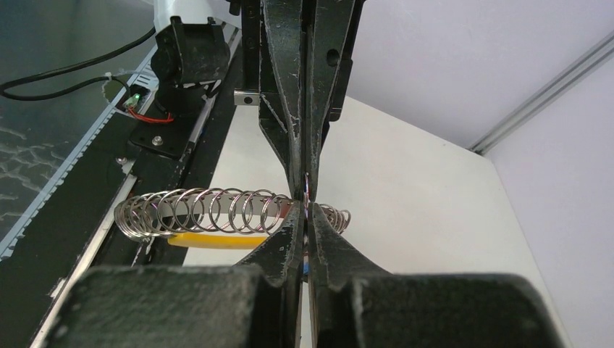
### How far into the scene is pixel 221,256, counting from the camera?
39.1cm

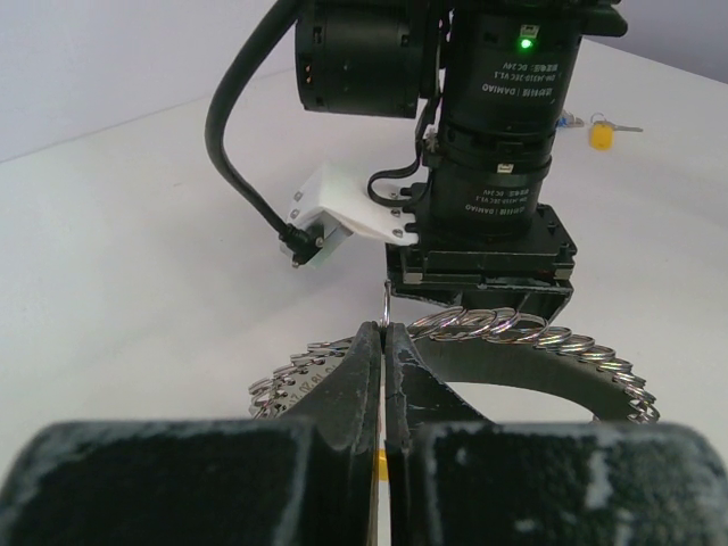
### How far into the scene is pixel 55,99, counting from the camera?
57.5cm

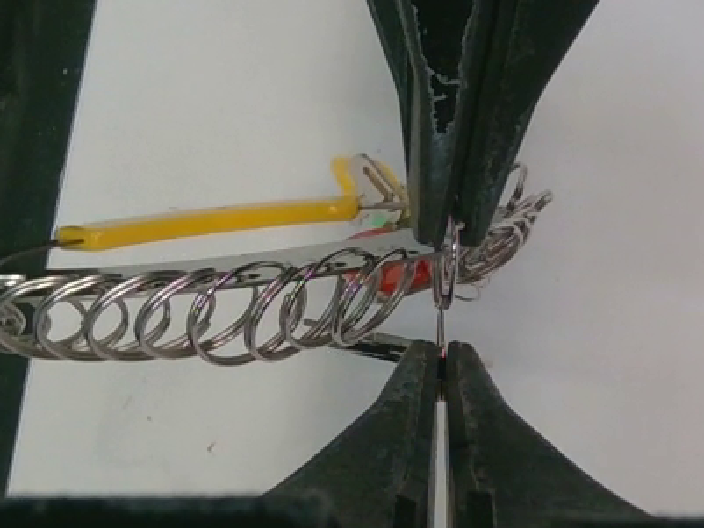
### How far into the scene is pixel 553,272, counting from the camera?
37.7cm

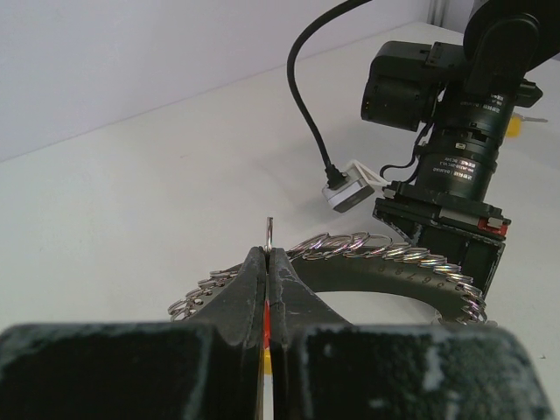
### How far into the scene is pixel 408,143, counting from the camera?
53.0cm

